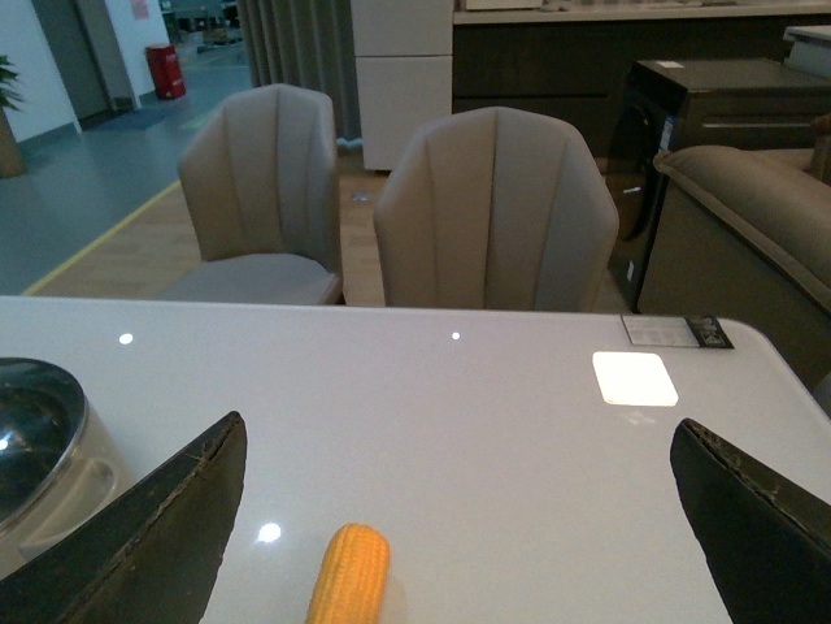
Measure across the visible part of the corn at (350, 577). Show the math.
True span ≈ 5.1 cm
Edge pixels: (319, 570), (384, 586)
Span in the image = √((384 - 319)² + (586 - 570)²) = 67 px
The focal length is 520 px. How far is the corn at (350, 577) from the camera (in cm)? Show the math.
Depth = focal length × true span / span in the image = 520 × 5.1 / 67 = 39.6 cm
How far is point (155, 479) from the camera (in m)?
0.078
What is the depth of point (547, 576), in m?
0.442
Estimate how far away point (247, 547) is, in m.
0.460
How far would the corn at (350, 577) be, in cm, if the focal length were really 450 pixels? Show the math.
Depth = focal length × true span / span in the image = 450 × 5.1 / 67 = 34.3 cm
